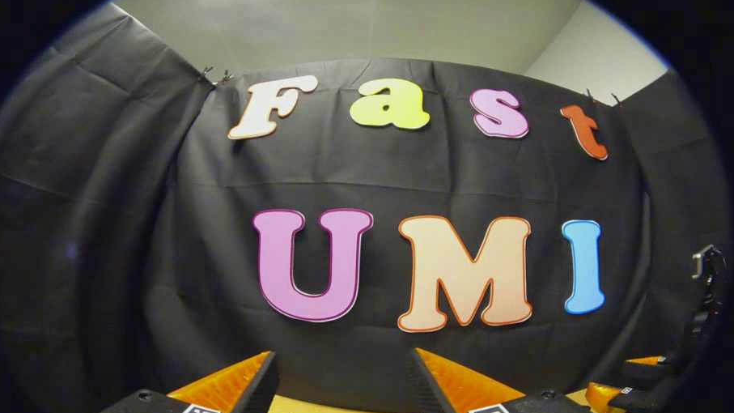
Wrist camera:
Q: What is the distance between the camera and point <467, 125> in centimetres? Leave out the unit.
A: 71.9
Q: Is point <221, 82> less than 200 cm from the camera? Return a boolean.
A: true
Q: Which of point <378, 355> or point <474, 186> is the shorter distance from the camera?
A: point <378, 355>
